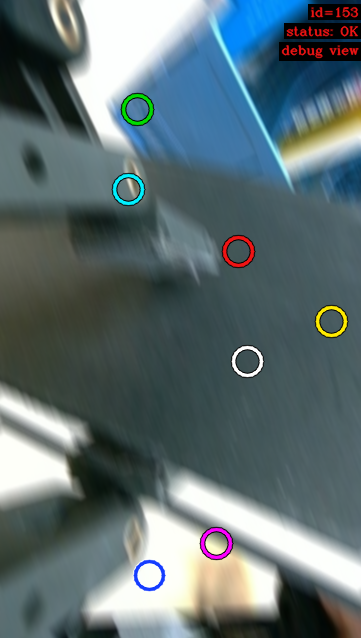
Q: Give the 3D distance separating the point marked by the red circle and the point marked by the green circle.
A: 174 mm.
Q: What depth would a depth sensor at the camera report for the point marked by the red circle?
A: 120 mm.
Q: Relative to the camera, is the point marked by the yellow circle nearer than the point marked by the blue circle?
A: Yes.
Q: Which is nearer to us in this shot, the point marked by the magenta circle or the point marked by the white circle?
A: The point marked by the white circle.
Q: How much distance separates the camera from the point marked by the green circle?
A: 230 mm.
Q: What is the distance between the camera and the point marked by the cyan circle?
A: 69 mm.
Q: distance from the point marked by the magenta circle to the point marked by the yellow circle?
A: 294 mm.
